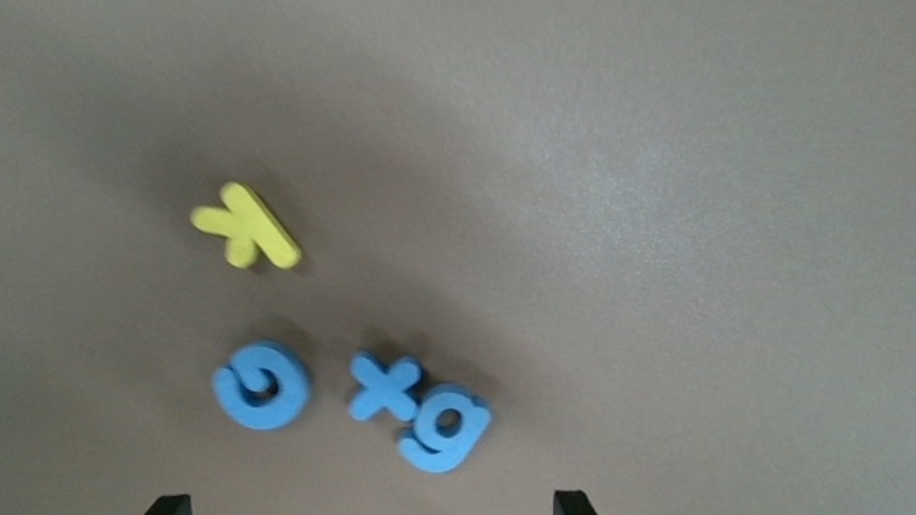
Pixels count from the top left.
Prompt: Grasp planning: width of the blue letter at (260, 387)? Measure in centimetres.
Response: 3.2cm

